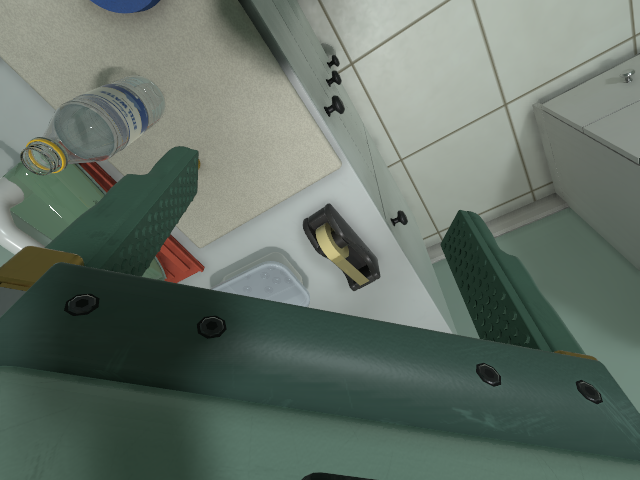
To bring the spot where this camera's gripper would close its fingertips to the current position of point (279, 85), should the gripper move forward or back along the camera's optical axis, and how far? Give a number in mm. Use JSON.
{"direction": "forward", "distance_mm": 310}

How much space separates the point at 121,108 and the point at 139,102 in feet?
0.125

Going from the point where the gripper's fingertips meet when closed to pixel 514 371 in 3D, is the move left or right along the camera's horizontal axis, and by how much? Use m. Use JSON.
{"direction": "right", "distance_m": 0.033}

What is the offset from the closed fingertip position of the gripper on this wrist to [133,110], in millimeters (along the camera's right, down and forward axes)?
(-215, -130, 246)

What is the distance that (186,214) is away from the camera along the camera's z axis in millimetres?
582

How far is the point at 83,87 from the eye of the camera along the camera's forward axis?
18.48 inches

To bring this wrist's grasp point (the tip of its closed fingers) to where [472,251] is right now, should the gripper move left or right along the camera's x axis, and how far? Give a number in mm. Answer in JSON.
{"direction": "right", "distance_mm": 55}

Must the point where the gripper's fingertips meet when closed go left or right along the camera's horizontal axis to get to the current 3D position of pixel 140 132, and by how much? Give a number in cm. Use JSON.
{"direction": "left", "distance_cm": 21.9}

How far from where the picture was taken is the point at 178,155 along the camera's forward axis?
0.131 meters

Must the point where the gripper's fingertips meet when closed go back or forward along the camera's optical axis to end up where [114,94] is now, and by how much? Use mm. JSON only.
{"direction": "forward", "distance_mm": 233}

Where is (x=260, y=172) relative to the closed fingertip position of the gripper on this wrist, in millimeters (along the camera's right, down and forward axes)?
(-94, -86, 383)

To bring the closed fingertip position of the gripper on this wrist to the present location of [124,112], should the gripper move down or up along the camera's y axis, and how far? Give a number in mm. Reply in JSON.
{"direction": "up", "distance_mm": 122}

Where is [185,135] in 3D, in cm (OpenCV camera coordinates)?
(-19.3, -15.0, 50.4)

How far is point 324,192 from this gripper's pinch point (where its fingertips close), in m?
0.422

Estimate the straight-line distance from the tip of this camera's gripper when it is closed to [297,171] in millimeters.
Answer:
392

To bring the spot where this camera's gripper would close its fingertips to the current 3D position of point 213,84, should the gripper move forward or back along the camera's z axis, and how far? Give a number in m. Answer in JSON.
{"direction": "forward", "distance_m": 0.311}

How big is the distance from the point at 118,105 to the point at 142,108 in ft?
0.129

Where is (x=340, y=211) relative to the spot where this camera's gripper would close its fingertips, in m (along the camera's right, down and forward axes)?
(0.031, -0.031, 0.437)

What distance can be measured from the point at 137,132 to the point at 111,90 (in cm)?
4.9

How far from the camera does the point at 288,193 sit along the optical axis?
0.554 m
